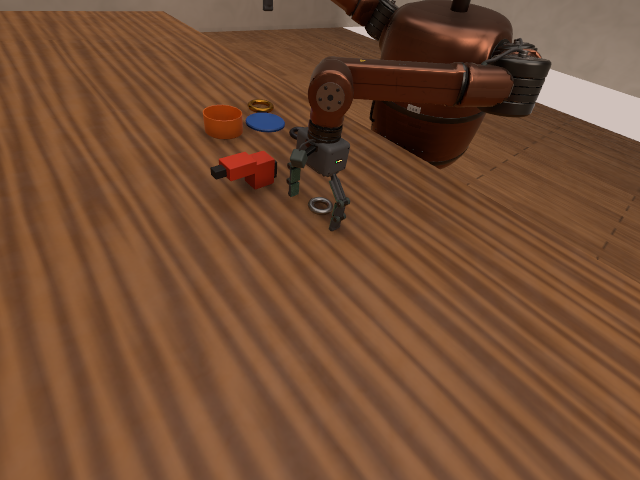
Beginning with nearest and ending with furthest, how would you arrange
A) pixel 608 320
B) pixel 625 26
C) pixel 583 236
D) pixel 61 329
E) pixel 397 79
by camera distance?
pixel 61 329 < pixel 397 79 < pixel 608 320 < pixel 583 236 < pixel 625 26

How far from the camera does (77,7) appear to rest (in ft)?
12.283

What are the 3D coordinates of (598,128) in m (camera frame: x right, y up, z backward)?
(3.605, 1.443, -4.072)

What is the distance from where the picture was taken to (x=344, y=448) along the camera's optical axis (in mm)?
396

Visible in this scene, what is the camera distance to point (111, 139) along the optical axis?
822mm

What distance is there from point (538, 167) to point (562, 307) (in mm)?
3010

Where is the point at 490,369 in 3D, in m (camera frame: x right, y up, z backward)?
(0.271, -0.206, -0.501)

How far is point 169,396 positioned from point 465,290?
1.744 ft

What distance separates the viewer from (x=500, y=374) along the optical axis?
1.630 ft

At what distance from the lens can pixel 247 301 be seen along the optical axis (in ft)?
1.737

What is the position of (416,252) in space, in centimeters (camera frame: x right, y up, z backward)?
(20.6, -2.7, -67.1)

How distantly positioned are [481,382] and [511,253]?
349mm

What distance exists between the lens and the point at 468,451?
413 mm

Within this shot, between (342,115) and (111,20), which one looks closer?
(342,115)

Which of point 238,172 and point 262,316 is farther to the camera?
point 238,172

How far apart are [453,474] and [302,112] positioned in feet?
3.452

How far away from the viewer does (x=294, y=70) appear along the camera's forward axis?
4.087m

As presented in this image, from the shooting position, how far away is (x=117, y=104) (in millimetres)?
963

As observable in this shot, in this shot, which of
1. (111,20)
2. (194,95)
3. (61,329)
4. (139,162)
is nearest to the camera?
(61,329)

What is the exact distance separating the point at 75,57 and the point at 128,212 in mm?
985

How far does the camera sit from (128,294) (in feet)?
1.669

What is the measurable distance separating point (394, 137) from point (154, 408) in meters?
1.057

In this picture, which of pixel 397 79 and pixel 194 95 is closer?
pixel 397 79
